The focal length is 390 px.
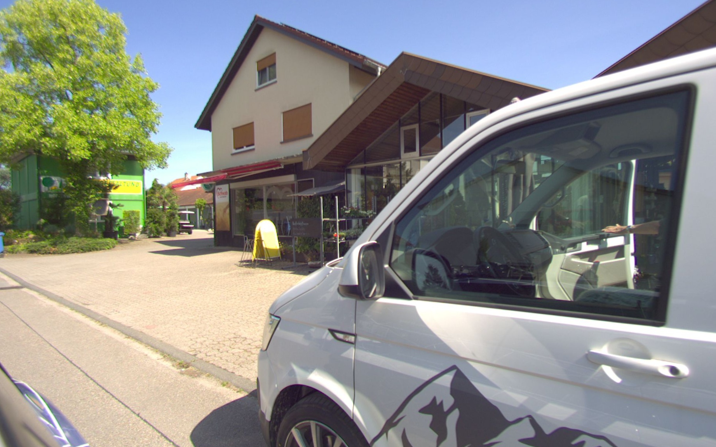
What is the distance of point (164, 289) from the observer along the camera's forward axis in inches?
363

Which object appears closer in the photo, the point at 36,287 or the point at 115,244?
the point at 36,287

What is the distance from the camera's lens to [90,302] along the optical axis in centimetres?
798

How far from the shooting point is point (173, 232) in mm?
28137

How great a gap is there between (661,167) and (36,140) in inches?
850

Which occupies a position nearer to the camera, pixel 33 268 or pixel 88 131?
pixel 33 268

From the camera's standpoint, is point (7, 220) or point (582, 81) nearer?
point (582, 81)

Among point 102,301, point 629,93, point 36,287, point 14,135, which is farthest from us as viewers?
point 14,135

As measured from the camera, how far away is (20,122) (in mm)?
17003

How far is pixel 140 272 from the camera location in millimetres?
12488

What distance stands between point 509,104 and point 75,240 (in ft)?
77.2

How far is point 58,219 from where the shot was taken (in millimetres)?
23163

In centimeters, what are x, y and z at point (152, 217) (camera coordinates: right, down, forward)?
(-1424, -43, 2681)

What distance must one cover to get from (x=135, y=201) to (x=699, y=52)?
31108mm

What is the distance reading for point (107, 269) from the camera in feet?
45.7

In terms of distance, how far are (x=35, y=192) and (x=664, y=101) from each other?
3066 cm

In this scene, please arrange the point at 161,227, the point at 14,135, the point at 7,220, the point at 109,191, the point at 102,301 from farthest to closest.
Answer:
the point at 161,227
the point at 109,191
the point at 7,220
the point at 14,135
the point at 102,301

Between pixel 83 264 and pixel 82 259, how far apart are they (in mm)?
2922

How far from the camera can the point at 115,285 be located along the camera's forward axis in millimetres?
10121

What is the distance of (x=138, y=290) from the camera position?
30.4 ft

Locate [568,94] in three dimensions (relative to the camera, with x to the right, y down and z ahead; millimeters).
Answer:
(645, -384, 1187)

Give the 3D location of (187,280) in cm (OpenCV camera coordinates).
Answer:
(-463, 150, 1050)

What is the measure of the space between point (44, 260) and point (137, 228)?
353 inches
